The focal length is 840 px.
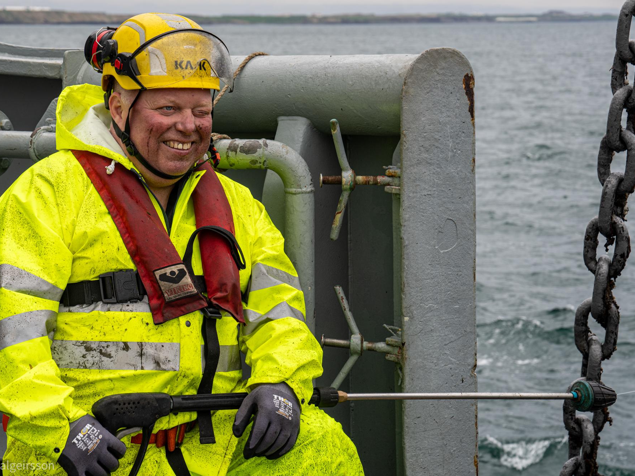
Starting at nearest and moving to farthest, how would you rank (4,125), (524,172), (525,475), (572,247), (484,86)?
(4,125) < (525,475) < (572,247) < (524,172) < (484,86)

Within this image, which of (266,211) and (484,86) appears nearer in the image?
(266,211)

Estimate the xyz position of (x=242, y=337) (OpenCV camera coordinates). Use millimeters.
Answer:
(-250, 332, 2810)

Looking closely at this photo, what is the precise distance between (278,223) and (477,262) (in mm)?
13165

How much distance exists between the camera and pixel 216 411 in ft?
8.76

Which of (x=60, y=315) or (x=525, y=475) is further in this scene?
(x=525, y=475)

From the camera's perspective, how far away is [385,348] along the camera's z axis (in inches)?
124

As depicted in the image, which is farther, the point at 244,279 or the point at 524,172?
the point at 524,172

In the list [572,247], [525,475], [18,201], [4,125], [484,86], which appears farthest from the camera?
[484,86]

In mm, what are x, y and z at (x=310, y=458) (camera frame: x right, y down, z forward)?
(-20, 673, 2566)

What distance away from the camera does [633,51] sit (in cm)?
265

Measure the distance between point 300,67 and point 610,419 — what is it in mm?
1726

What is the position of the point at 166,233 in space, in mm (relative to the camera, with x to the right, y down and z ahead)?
(-459, -13, 2553)

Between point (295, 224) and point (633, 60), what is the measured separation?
1.28 metres

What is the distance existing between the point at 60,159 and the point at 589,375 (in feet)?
6.10

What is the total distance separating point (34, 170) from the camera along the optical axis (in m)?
2.50

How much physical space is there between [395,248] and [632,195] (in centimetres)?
1707

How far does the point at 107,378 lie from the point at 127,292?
261 mm

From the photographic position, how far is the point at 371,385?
11.7 feet

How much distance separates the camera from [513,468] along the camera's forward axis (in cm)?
875

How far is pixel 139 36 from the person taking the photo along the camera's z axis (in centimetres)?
256

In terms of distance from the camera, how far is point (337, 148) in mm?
3181

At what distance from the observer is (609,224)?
2.72 metres
